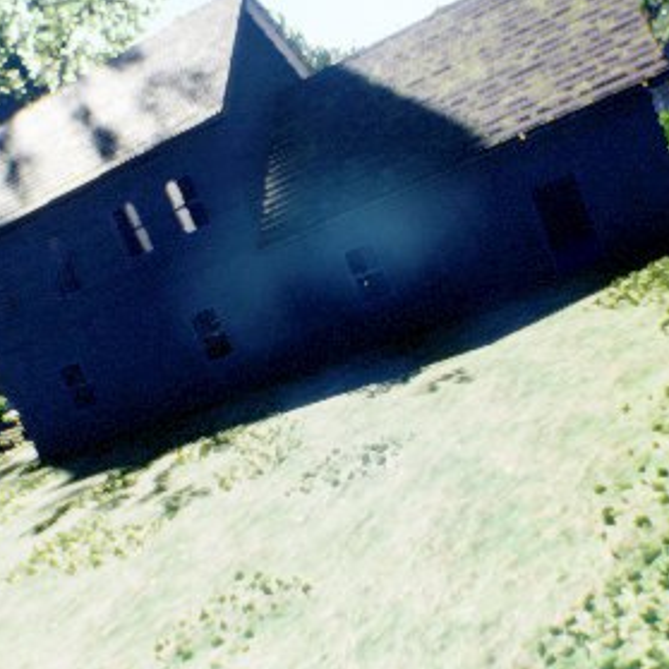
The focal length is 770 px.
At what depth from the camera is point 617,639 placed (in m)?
4.41

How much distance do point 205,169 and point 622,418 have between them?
1509cm

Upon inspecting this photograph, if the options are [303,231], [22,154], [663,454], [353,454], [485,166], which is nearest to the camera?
[663,454]

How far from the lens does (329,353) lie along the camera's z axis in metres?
20.5

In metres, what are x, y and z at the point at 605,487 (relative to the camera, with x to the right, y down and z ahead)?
(2.28, 1.28, 6.37)

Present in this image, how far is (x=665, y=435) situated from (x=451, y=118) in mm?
13570

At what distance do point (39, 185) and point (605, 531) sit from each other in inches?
835

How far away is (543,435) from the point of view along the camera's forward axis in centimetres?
828

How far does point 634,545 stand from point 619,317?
715 cm

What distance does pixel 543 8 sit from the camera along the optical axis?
64.4 feet

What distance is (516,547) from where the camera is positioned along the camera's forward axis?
6080 millimetres

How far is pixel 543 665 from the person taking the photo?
4543mm

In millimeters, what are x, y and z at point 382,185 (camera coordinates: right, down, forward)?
(1208, -3688, 18878)

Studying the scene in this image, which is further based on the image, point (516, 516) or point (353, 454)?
point (353, 454)

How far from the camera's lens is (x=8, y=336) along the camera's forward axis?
24051 millimetres

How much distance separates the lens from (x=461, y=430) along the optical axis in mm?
9668

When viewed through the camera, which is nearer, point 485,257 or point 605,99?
point 605,99

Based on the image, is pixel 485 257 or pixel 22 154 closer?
pixel 485 257

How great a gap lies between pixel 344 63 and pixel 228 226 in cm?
688

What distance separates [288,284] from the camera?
20440 millimetres

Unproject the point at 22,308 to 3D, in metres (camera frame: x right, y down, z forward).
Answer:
(-9.39, -0.82, 23.59)

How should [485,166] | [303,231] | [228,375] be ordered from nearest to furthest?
[485,166], [303,231], [228,375]

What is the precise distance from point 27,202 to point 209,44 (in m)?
7.07
